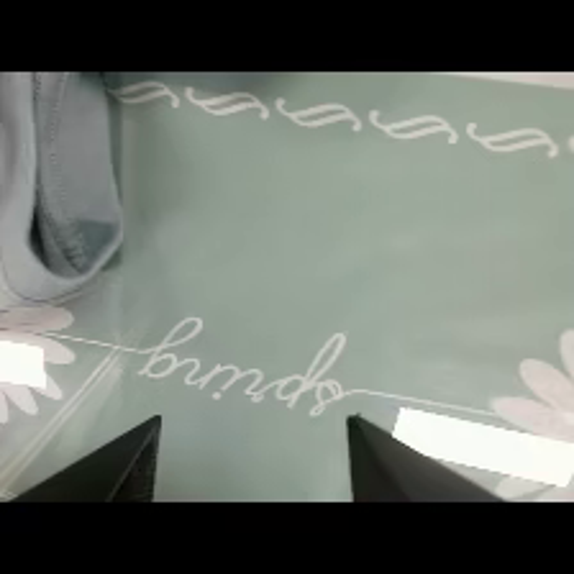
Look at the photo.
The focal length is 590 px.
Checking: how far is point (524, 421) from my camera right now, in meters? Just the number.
0.258
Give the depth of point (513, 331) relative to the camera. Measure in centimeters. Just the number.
24.2
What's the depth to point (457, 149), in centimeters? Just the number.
21.6
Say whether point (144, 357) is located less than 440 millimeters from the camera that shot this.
Yes
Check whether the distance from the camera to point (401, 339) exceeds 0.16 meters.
Yes
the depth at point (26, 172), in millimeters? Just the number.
252
